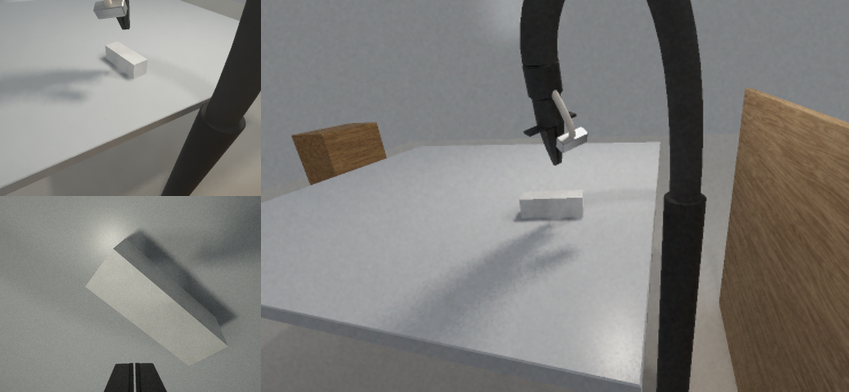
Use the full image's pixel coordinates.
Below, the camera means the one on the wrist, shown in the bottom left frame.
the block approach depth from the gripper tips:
7 cm.
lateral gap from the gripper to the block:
Right: 2 cm.
